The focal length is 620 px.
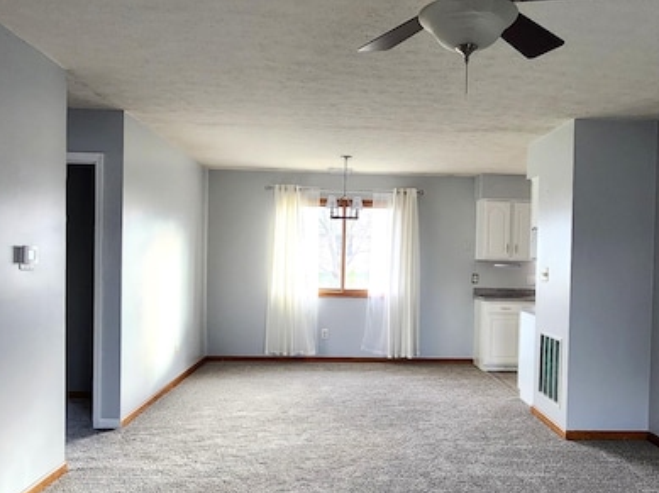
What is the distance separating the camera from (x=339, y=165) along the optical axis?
6.82 meters

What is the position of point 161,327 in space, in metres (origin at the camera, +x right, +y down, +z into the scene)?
(-1.46, 0.72, 5.63)

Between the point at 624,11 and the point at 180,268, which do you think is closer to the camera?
the point at 624,11

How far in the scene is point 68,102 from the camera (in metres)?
4.49

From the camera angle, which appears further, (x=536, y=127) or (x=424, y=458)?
(x=536, y=127)

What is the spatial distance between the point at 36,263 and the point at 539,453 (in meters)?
3.24

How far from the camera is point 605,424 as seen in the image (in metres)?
4.28

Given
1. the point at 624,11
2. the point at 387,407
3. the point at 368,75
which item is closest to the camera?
the point at 624,11

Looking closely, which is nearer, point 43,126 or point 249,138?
point 43,126

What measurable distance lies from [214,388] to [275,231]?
84.2 inches

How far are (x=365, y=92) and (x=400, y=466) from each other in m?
2.29

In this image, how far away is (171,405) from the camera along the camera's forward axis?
5.30 metres

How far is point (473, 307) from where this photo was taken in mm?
7485

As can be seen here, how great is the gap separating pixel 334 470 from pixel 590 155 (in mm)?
2763

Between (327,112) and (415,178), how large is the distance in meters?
3.33

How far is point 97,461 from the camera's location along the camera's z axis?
154 inches

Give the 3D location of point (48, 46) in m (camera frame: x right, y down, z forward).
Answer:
(-1.39, -0.99, 3.29)

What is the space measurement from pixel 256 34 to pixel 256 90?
3.16 feet

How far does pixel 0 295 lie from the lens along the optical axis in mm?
3054

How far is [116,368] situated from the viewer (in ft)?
15.1

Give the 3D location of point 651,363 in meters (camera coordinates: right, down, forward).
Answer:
(2.31, 0.84, 4.26)

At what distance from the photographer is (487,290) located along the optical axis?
24.5 feet

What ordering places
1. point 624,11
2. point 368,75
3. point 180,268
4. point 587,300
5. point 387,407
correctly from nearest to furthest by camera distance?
point 624,11, point 368,75, point 587,300, point 387,407, point 180,268
